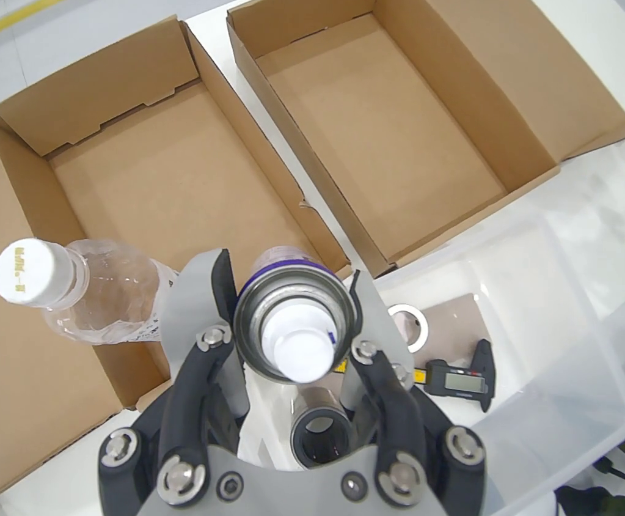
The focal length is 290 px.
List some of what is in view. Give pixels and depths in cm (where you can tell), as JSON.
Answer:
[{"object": "purple-banded metal can", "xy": [299, 346], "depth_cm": 8.7}, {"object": "water bottle", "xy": [85, 304]}, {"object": "clear bin", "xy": [568, 346]}]

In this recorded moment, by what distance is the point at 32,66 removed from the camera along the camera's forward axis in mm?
1278

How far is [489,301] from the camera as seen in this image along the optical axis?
32.5 centimetres

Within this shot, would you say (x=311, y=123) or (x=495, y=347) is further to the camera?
(x=311, y=123)

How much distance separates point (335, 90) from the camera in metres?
0.37

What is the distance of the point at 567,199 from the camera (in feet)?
1.21

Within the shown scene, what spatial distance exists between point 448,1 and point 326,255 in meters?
0.34

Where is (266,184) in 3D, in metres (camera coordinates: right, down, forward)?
(-0.052, -0.081, 0.330)

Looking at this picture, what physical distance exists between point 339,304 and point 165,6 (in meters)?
1.97

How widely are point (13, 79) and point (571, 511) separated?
286.2 cm

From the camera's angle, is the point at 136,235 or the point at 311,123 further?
the point at 311,123

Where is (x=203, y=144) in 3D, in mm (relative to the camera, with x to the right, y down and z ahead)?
(-123, -128, 334)

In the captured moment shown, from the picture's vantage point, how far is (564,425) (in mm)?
235

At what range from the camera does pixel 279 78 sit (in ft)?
1.20

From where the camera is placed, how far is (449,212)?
1.132ft

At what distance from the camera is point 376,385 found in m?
0.08

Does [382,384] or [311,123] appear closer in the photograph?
[382,384]

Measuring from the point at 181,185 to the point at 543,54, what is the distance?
20.15 inches
